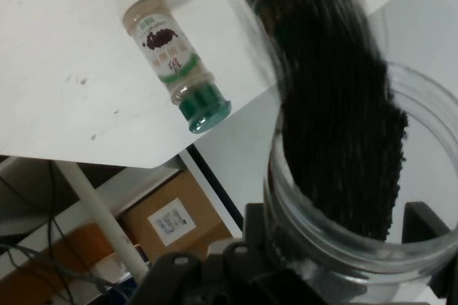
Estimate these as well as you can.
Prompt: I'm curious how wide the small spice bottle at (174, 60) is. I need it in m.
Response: Somewhere near 0.033 m.

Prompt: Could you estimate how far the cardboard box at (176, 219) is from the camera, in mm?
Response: It's 1342 mm away.

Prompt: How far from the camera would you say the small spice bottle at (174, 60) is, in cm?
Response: 36.5 cm from the camera.

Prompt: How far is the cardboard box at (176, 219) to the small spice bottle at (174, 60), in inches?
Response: Around 40.0 in, point to point.

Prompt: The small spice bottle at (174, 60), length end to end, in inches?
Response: 4.2 in, roughly.

